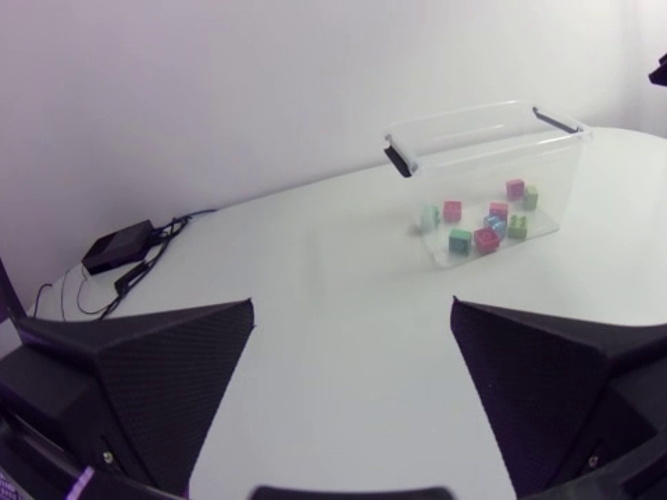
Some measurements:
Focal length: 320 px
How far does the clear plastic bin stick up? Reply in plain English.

I'd say 177 millimeters.

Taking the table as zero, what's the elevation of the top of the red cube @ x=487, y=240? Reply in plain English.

It reaches 46 millimeters.

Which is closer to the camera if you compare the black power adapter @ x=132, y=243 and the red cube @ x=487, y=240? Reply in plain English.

It looks like the red cube is nearer.

